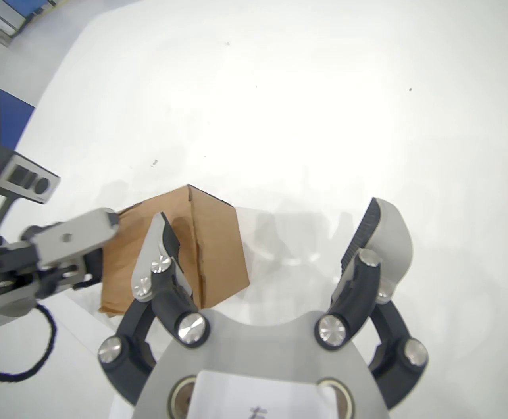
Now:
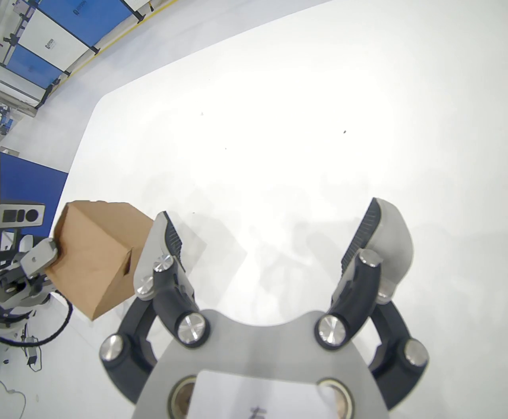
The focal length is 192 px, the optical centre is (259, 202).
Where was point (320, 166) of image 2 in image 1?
[380, 120]
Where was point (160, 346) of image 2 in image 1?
hidden
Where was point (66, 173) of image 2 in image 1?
[32, 107]
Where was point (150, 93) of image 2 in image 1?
[160, 13]
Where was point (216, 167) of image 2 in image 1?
[243, 105]
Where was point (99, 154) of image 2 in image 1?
[83, 78]
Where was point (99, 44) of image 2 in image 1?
out of view
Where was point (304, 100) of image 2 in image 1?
[366, 45]
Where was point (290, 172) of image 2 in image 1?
[342, 122]
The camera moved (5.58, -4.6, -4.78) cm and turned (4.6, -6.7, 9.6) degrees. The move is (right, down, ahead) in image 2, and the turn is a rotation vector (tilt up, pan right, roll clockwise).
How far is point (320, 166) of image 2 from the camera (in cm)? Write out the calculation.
In image 1: (380, 120)
Lens distortion: small
Without the rotation = (380, 120) rotated by (-4.6, 6.7, -9.6) degrees = (393, 110)
Disparity in x = 393 - 320 = 73 px
Pixels from centre = 393 - 259 = 134 px
Depth = (focal length * move right - pixels from centre * move ahead) / disparity = (192 * 5.58 - 134 * (-4.78)) / 73 = (1071.36 - (-640.52)) / 73 = 1711.88 / 73 = 23.5 cm
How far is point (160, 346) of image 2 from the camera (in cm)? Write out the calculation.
In image 1: hidden, so can't triangulate
Depth ~ 25.0 cm
